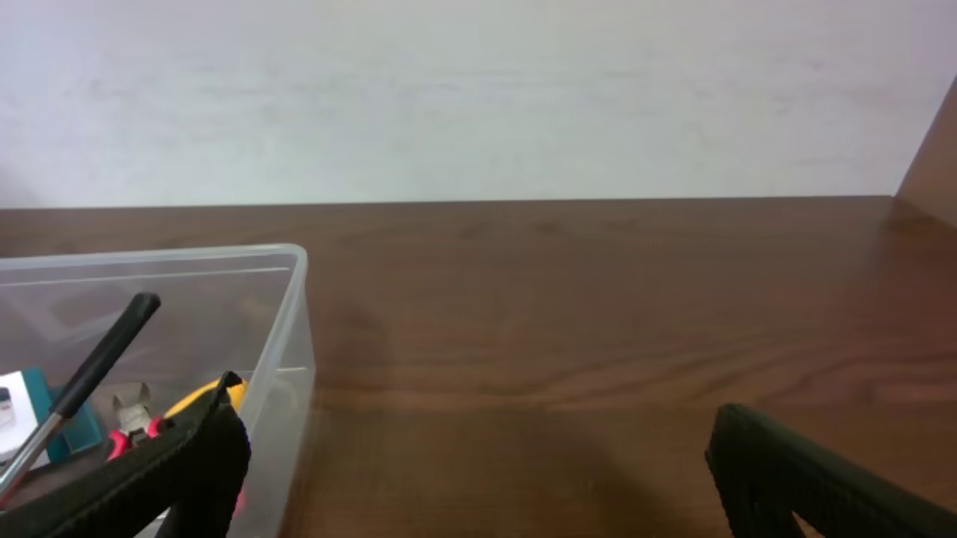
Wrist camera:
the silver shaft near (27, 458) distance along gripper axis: 12.2 cm
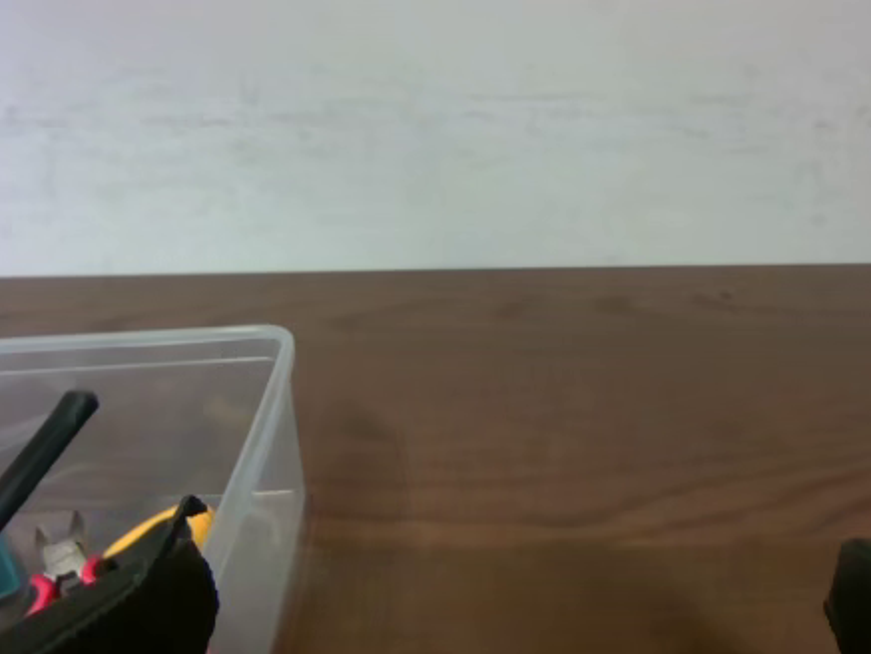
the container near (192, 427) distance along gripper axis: 21.4 cm
